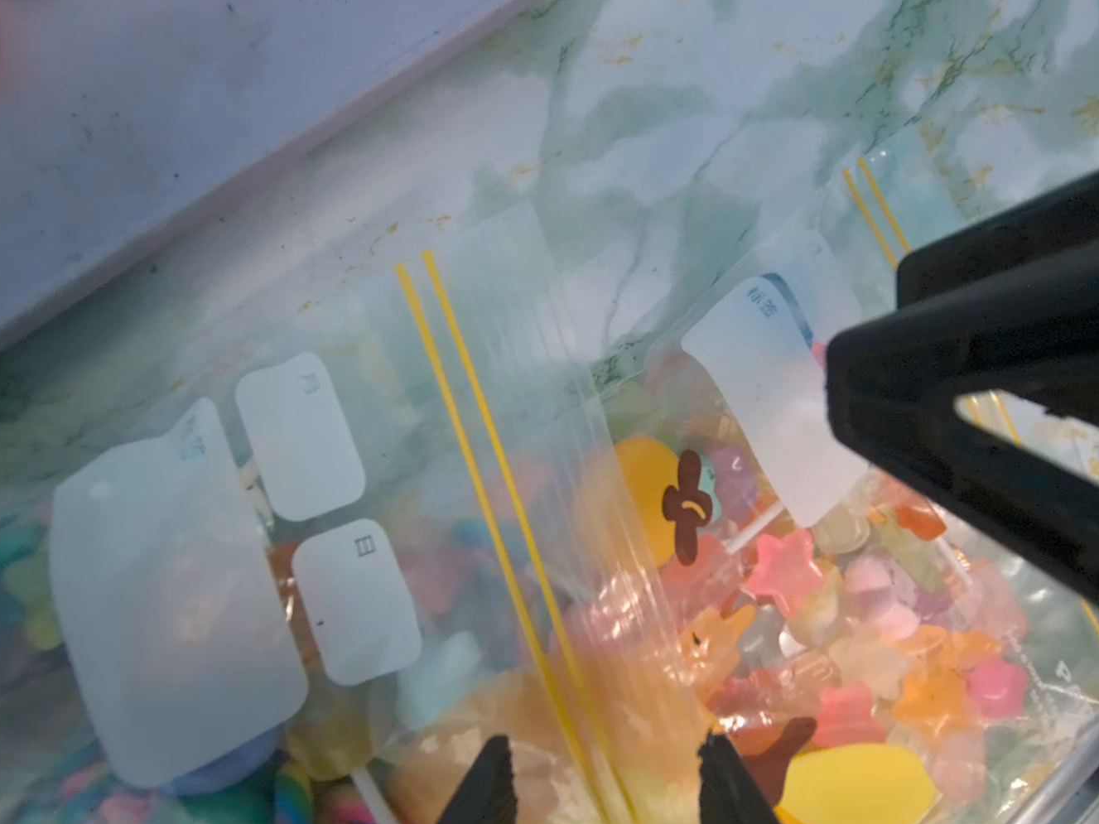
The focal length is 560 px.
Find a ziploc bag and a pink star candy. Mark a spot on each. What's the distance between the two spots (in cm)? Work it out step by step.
Ziploc bag: pixel (898, 670), depth ≈ 15.5 cm
Pink star candy: pixel (788, 576), depth ≈ 14.6 cm
Difference across the image ≈ 4.3 cm
Depth difference = 15.5 - 14.6 = 0.9 cm
Straight-line distance = √(difference across the image² + depth difference²) = √(4.3² + 0.9²) = 4.4 cm
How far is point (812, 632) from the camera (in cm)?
14.9
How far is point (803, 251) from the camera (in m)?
0.145
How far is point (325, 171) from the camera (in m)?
0.138
